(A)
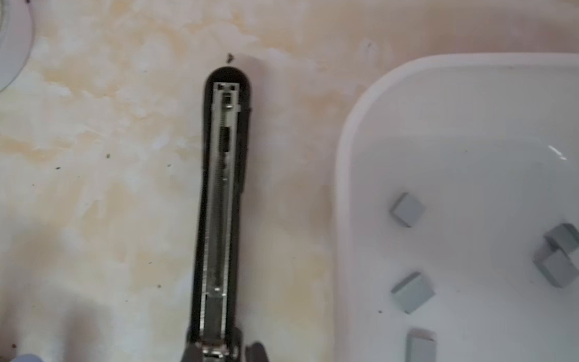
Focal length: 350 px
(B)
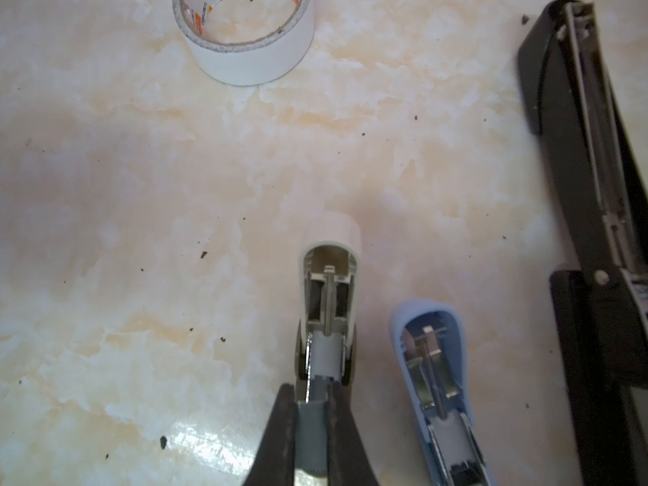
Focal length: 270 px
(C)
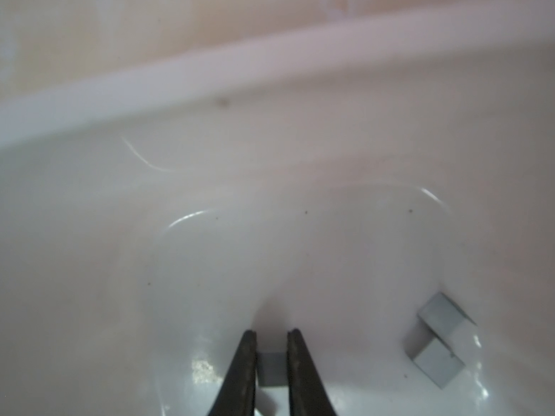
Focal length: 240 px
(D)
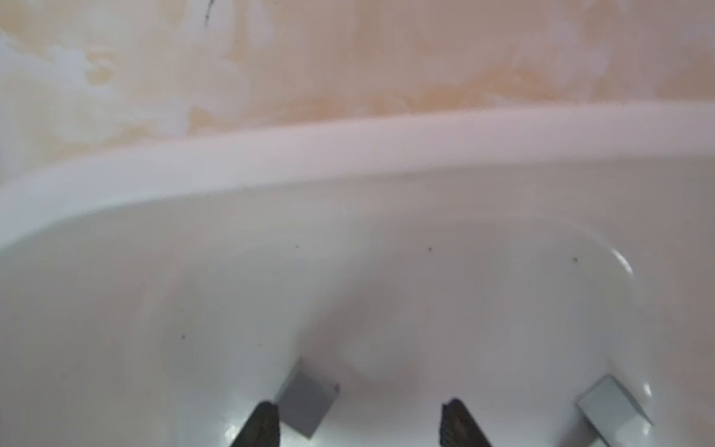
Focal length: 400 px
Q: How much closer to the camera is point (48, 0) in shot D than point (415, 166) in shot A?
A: 12 cm
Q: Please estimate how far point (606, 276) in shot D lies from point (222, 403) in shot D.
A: ~11 cm
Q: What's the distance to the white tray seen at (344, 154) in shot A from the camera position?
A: ~15 cm
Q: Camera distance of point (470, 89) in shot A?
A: ~18 cm
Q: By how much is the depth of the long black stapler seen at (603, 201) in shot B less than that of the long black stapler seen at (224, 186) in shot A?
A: 5 cm
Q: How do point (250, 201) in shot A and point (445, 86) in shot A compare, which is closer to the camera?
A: point (445, 86) in shot A
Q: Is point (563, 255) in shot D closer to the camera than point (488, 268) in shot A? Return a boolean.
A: true
